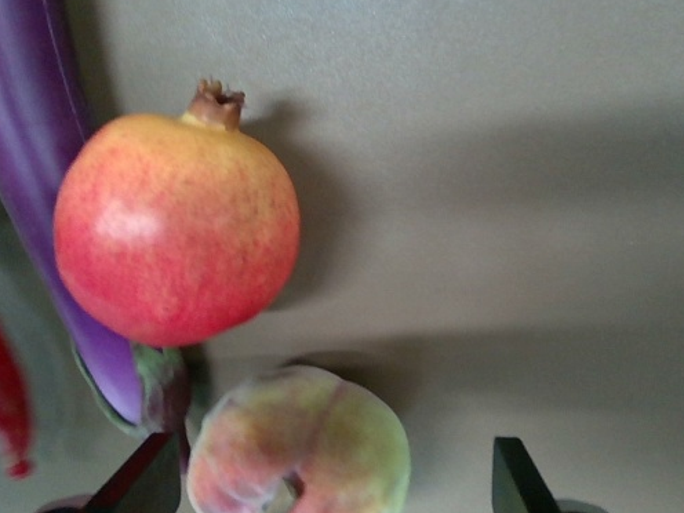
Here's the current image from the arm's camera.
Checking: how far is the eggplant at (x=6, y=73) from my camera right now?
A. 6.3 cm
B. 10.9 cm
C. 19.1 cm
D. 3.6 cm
C
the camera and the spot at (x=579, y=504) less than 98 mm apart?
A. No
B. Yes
A
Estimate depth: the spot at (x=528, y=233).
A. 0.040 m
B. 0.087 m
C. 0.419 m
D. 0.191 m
D
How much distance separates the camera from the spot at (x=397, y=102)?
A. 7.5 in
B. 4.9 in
A
